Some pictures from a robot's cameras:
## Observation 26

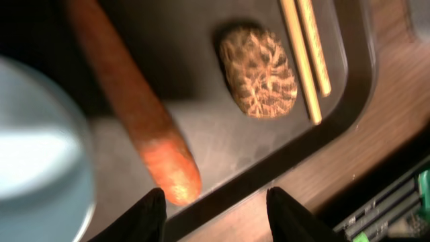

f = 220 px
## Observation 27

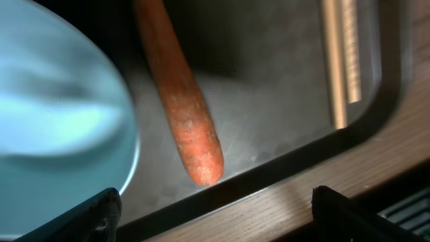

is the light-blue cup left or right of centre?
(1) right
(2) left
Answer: 2
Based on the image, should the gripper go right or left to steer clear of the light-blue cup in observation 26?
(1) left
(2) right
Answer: 2
